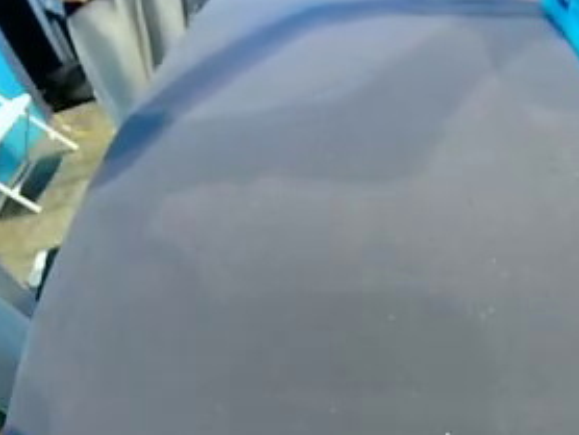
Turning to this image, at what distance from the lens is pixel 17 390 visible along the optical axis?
0.350 meters

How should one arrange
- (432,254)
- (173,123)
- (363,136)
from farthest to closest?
(173,123) > (363,136) > (432,254)

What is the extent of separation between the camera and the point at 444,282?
31.8 cm

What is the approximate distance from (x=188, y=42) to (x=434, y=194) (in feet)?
1.839

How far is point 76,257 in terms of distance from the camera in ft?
1.445

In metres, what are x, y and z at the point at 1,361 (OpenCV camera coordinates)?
(-0.503, 0.197, 0.606)

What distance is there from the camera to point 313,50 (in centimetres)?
60.5

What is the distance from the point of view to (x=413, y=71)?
0.522 m

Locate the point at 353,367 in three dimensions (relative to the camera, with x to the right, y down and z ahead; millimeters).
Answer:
(44, 104, 290)

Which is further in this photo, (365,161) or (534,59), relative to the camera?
(534,59)

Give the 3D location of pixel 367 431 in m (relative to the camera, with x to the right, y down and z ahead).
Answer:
(0.050, 0.139, 0.257)

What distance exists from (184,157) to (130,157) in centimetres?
8.8

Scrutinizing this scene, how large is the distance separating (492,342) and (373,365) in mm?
88

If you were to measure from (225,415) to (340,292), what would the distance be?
12.7cm

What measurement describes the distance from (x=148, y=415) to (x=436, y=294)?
0.241 metres

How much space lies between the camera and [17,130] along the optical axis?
215.7 cm

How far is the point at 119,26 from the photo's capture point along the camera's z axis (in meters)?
0.947

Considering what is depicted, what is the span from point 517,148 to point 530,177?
0.043 meters

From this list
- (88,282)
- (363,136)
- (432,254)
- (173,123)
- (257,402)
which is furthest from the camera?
(173,123)

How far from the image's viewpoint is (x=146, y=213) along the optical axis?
450 mm

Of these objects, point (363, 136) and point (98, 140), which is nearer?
point (363, 136)

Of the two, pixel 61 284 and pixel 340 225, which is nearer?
pixel 340 225

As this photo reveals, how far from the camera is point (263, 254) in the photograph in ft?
1.228
